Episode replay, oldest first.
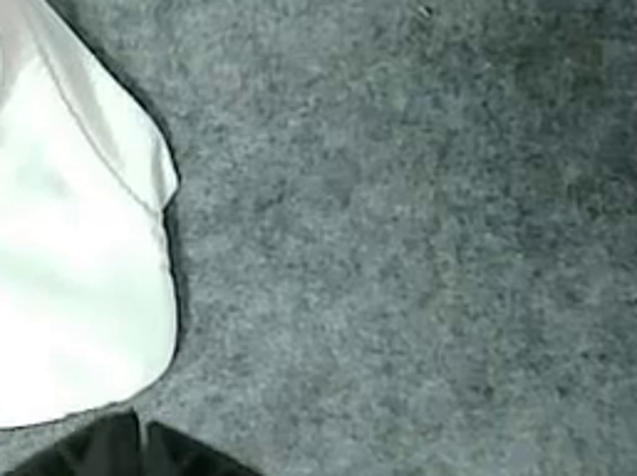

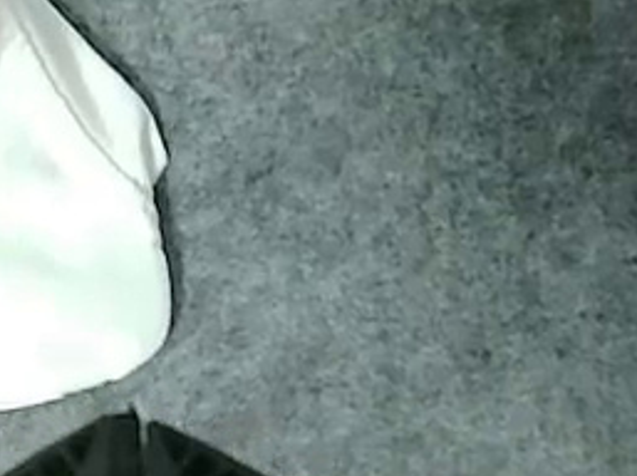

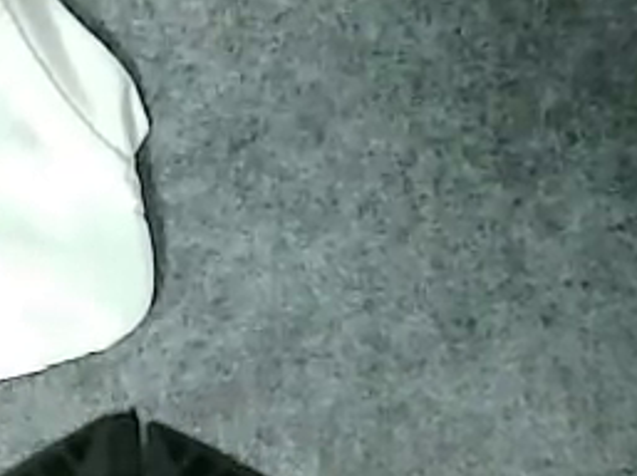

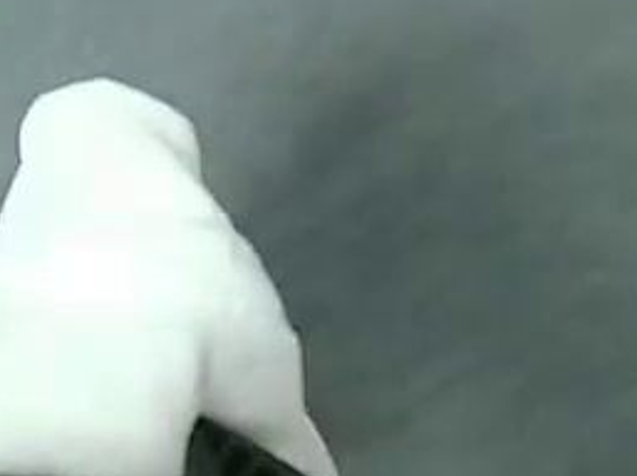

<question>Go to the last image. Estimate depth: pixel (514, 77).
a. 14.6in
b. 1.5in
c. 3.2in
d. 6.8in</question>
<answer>a. 14.6in</answer>
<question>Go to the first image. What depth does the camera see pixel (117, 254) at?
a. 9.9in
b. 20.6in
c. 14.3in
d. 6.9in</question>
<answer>a. 9.9in</answer>
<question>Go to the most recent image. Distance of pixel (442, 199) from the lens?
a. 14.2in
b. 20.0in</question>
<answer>a. 14.2in</answer>
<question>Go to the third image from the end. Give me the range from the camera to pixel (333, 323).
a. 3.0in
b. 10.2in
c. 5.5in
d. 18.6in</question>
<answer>b. 10.2in</answer>
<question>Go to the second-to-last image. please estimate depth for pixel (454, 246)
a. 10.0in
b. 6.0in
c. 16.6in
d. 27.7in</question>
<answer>a. 10.0in</answer>
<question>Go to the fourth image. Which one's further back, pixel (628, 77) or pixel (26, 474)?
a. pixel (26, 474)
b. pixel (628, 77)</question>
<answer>b. pixel (628, 77)</answer>
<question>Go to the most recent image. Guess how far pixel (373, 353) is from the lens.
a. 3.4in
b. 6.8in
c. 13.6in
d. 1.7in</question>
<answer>c. 13.6in</answer>
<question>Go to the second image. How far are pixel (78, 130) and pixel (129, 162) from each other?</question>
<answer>0.5in</answer>
